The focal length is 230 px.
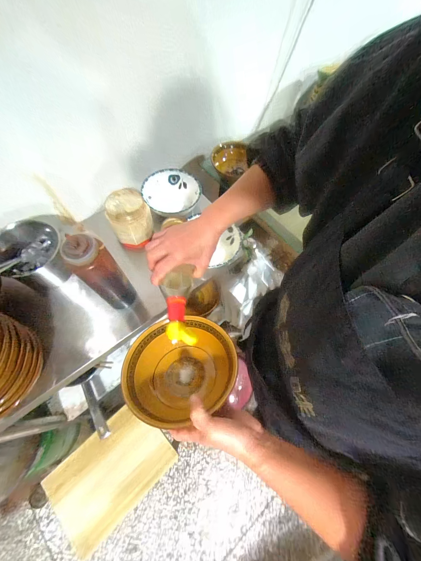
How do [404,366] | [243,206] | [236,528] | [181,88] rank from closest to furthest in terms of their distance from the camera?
[404,366], [243,206], [181,88], [236,528]

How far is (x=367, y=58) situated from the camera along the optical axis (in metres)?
0.237

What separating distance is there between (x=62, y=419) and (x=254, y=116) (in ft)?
4.667

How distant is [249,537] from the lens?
100.0cm

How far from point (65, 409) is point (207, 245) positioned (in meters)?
0.778

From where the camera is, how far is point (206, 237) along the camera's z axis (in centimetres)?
37.6

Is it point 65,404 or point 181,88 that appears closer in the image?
point 181,88

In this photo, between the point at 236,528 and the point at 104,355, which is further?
the point at 236,528

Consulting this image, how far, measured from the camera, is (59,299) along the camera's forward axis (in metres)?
0.623

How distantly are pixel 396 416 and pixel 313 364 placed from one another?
7.6 centimetres

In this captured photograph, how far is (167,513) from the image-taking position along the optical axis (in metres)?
1.004

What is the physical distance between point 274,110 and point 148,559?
2.029m

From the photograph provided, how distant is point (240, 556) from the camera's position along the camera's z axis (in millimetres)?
973

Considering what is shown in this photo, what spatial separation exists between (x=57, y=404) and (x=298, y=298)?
2.812 ft

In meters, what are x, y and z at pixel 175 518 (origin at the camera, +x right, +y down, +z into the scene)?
(-0.153, 1.043, 0.998)

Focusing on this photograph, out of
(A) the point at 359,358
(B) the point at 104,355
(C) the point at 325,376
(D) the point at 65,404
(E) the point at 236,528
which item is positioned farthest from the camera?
(E) the point at 236,528

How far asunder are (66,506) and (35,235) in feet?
2.521

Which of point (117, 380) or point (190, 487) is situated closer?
point (117, 380)

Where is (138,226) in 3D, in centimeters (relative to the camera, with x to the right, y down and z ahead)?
(-18.5, -14.0, 58.7)

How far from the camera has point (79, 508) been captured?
65.8 cm

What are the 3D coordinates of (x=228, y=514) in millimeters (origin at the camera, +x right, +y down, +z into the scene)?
(81, 1049, 1024)

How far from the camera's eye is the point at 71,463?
71.9 cm

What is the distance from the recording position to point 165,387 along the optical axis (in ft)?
1.308
